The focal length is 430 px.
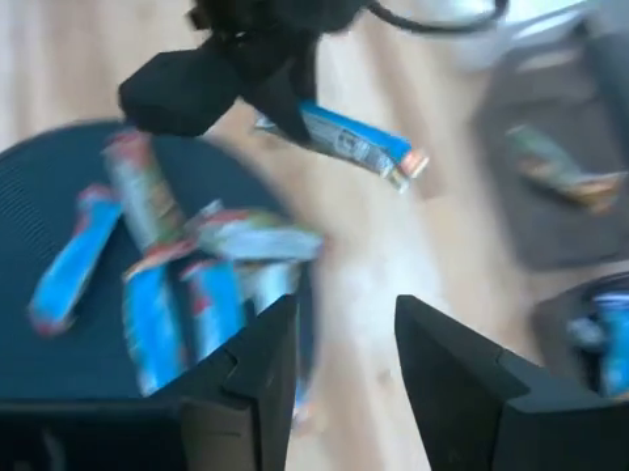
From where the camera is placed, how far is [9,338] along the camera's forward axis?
14.18 inches

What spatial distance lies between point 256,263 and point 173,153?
141mm

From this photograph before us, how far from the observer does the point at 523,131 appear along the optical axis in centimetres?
43.7

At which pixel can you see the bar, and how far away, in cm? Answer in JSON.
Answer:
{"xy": [349, 139], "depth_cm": 27.9}

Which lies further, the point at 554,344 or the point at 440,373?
the point at 554,344

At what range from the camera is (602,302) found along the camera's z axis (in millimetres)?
350

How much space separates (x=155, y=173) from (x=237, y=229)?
101mm

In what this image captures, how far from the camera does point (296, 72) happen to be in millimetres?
276

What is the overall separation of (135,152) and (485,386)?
0.39 metres

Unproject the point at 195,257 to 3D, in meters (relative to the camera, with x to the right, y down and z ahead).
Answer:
(-0.106, 0.019, 0.379)

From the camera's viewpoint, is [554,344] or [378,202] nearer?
[554,344]

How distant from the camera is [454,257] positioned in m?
0.40

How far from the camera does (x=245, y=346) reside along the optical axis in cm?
7.5

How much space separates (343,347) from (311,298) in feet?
0.17

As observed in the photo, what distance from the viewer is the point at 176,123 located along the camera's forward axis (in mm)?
210

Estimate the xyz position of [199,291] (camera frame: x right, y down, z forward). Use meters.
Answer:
(-0.099, 0.048, 0.366)

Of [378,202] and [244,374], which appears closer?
[244,374]

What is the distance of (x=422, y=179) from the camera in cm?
42.1
